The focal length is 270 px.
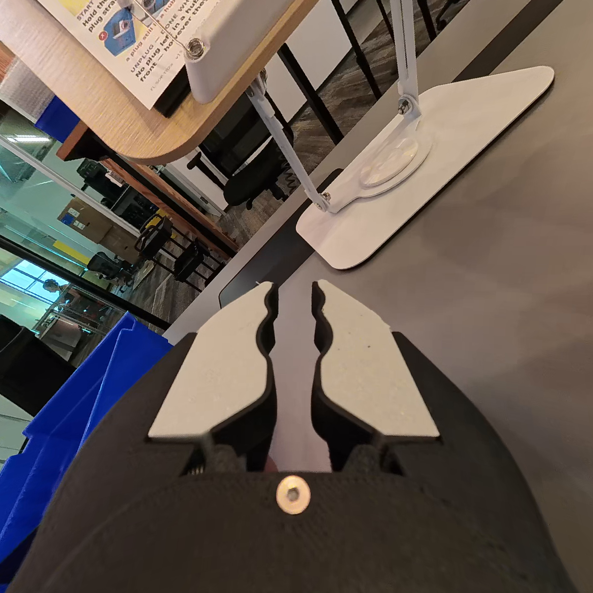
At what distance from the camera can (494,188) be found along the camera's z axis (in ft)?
0.637

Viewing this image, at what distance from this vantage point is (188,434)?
0.061m

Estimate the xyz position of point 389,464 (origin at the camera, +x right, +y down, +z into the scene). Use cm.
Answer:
(2.1, 3.8, 6.0)

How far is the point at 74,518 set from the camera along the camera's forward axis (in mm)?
48

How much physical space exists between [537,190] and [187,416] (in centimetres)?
22.8

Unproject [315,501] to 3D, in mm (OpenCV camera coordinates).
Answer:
(3, 37, 47)

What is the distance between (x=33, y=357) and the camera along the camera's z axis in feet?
2.855

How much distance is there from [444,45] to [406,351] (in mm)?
484

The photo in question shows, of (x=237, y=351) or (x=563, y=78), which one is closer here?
(x=237, y=351)

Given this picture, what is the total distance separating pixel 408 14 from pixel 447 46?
195 mm

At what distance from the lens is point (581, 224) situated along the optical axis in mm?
146

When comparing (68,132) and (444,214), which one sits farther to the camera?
(68,132)

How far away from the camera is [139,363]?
9.59 inches

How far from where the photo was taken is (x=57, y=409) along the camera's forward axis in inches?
12.33

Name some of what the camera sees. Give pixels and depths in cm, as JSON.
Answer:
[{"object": "blue bin", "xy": [77, 403], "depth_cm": 31.6}, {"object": "grey table", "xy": [497, 333], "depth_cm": 14.2}, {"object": "white stand", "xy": [444, 158], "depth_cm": 24.1}]

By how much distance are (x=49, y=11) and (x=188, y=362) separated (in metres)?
0.294

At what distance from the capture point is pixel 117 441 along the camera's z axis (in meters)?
0.060

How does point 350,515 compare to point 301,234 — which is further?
point 301,234
